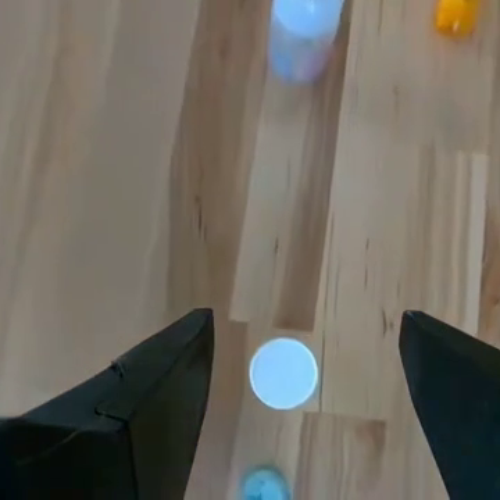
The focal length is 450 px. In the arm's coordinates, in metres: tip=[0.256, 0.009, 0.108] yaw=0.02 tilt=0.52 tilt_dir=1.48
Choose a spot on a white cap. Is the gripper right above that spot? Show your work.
White cap: pixel (314, 21)
Spot straight below the gripper: (280, 332)
Error right in the image ~ 0.013 m
Error up in the image ~ 0.140 m
Image right, in the arm's axes = (cos(yaw), sin(yaw)) = (cos(0.02), sin(0.02)) = (1.000, 0.020)
Image up, in the arm's axes = (-sin(yaw), cos(yaw)) = (-0.020, 1.000)
Move = error right * image right + error up * image up = 0.013 * (1.000, 0.020) + 0.140 * (-0.020, 1.000) = (0.010, 0.140) m
Goal = tip + move = (0.256, 0.009) + (0.010, 0.140) = (0.266, 0.149) m
Length of the move = sqrt(0.010**2 + 0.140**2) = 0.140 m
Lined up (within 0.02 m)? 0.140 >= 0.02, so no
